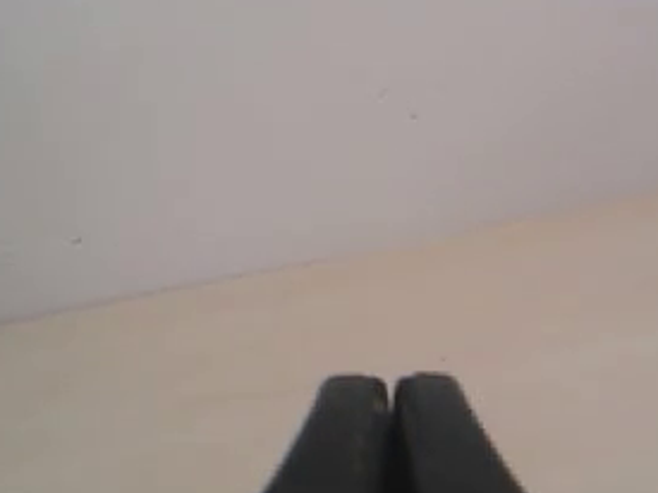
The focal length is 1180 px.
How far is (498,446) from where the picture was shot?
52.1 centimetres

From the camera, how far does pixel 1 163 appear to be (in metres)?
0.672

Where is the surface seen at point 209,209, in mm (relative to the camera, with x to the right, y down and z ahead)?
(-70, -22, 696)

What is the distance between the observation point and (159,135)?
0.671 meters

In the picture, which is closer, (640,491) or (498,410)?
(640,491)

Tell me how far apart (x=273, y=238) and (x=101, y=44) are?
153 millimetres

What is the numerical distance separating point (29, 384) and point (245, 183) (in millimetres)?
160

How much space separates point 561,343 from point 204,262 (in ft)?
0.754

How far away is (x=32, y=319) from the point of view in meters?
0.715

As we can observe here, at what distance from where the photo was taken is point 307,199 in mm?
698

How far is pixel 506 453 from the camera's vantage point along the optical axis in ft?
1.694

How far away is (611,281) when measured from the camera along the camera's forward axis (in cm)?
63.2

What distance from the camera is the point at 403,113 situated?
677 mm

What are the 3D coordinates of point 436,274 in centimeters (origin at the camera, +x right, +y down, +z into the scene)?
(6.1, 1.6, 67.3)

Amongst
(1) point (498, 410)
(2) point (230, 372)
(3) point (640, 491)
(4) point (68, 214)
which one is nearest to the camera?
(3) point (640, 491)

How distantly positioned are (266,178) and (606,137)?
0.204 metres

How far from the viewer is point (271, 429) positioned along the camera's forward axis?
564mm

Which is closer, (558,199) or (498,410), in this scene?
(498,410)

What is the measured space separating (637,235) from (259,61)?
0.238 m

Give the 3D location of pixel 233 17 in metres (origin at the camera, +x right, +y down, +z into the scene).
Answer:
(-0.053, -0.126, 0.643)

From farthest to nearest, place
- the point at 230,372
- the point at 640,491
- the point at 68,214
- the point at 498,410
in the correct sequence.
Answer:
the point at 68,214 > the point at 230,372 > the point at 498,410 > the point at 640,491
